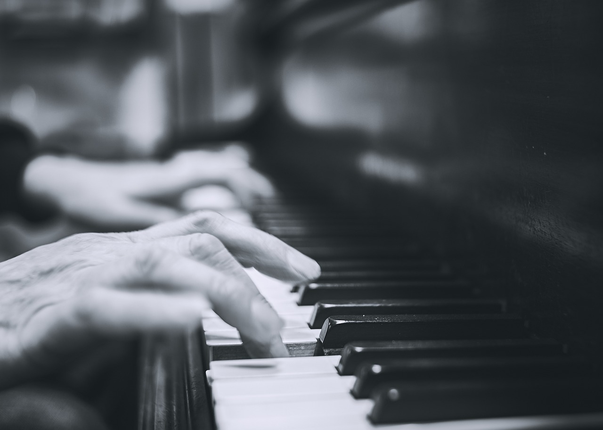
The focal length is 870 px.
Judging by eye, the spot at pixel <568, 74> is 14.0 inches from the camera.
Measured from the camera, the closer of the spot at pixel <472, 119> and the black piano key @ <465, 370> is the black piano key @ <465, 370>.
The white piano key @ <279, 387> has a depth from the camera of 13.0 inches.
The depth at the spot at pixel <577, 132> is 13.8 inches.
Measured from the camera, the spot at pixel <568, 217> is 13.9 inches away.
